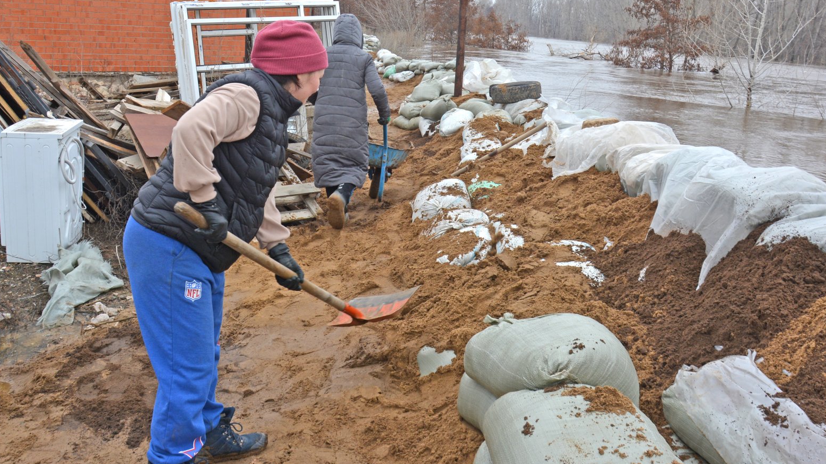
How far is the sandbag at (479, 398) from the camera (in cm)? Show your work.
Edge pixels: (462, 375), (495, 400)
Physical span: about 15.3 cm
Span in pixels = sqrt((495 - 462)^2 + (400 - 375)^2) = 41 px
Focal length: about 670 px
Depth = focal length * physical span / span in pixels = 670 * 15.3 / 41 = 250.0 cm
